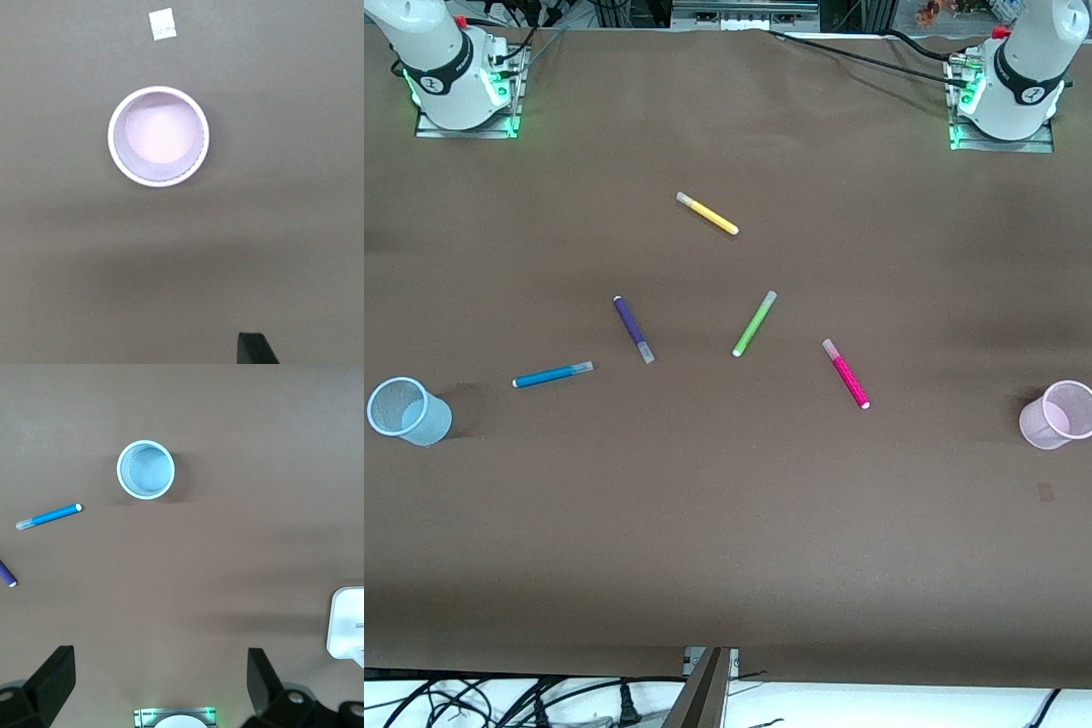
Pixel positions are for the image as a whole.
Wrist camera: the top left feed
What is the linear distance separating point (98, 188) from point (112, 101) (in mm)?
96

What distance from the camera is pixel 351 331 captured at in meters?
0.584

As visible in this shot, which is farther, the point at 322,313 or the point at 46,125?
the point at 322,313

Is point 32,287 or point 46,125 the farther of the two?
point 32,287

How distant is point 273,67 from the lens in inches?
20.72

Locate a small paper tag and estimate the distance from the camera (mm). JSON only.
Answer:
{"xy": [162, 24], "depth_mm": 515}

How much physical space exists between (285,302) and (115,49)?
32.9 centimetres

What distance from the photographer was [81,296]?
57.2 cm

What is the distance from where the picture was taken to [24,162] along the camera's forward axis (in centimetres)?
54.0

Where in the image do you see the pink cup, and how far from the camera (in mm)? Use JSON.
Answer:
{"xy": [159, 137], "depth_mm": 530}

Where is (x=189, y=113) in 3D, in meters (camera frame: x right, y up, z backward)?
(0.007, 0.070, -0.520)

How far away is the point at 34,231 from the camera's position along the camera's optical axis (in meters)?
0.556

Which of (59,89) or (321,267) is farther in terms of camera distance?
(321,267)

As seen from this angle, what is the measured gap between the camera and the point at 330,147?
54.4 centimetres

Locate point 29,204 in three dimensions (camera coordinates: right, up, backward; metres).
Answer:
(-0.170, -0.025, -0.550)

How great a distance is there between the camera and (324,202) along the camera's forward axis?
21.85 inches

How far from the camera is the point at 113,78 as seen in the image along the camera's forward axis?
0.525m

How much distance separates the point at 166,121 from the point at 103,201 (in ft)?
0.366

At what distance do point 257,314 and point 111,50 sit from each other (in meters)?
0.329
